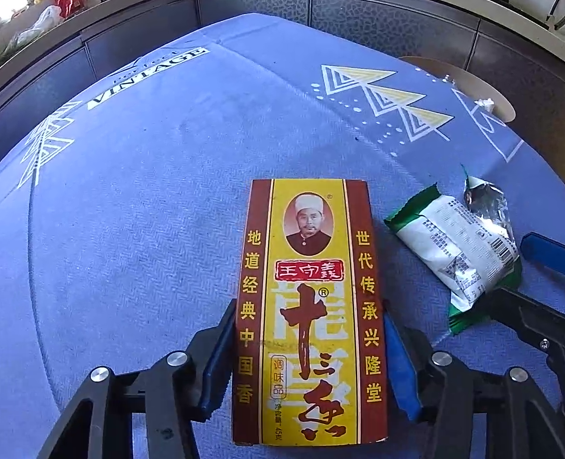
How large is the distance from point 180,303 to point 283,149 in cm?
11.7

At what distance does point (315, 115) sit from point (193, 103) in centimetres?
11.0

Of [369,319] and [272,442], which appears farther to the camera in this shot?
[369,319]

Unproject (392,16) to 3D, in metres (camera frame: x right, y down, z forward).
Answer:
(0.215, -0.447, 0.421)

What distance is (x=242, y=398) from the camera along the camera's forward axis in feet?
0.284

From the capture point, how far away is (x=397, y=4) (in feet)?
1.289

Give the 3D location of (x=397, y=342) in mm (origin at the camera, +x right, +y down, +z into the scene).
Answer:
(40, 40, 86)

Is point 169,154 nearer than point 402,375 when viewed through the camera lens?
No

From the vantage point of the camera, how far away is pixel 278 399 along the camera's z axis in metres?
0.086

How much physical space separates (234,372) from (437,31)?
63.3cm

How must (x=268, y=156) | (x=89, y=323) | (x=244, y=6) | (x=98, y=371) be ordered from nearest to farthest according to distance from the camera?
(x=98, y=371)
(x=89, y=323)
(x=268, y=156)
(x=244, y=6)

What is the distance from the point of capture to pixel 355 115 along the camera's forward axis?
0.202 m

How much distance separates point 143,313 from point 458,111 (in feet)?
0.968

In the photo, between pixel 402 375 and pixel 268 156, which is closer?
pixel 402 375

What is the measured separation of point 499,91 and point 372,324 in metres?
0.606

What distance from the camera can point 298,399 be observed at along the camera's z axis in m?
0.085

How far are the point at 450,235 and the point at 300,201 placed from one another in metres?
0.080

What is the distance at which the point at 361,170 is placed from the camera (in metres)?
0.171

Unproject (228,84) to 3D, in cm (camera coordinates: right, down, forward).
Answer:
(-5.4, -13.9, 23.8)

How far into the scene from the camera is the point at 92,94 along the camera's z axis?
279 millimetres

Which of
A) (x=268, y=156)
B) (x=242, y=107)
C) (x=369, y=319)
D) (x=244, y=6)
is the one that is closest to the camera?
(x=369, y=319)

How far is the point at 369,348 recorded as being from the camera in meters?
0.093

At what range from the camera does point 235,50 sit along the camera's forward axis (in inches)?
11.40
